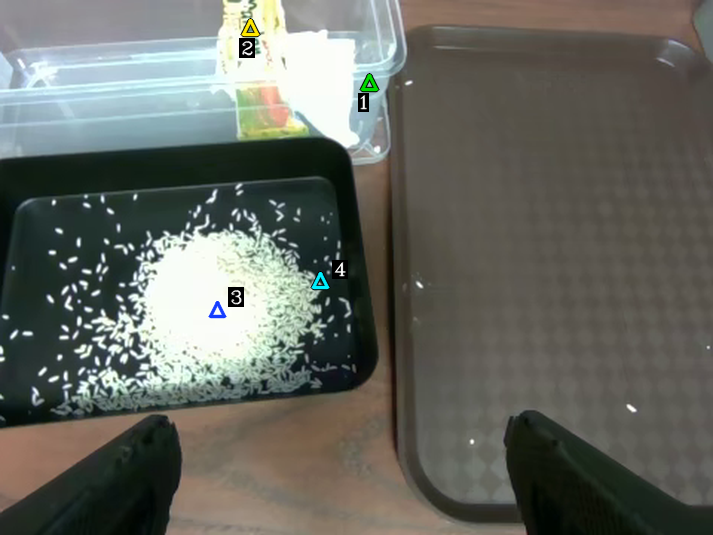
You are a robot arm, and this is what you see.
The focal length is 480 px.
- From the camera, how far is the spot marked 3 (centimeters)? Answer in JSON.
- {"estimate_cm": 33.7}
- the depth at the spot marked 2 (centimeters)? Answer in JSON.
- {"estimate_cm": 35.4}
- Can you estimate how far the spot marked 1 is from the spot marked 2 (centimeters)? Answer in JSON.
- {"estimate_cm": 11.1}
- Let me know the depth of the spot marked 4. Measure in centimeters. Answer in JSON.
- {"estimate_cm": 35.1}
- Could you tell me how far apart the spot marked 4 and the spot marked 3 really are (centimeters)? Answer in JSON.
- {"estimate_cm": 7.6}
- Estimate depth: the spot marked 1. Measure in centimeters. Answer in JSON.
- {"estimate_cm": 31.6}
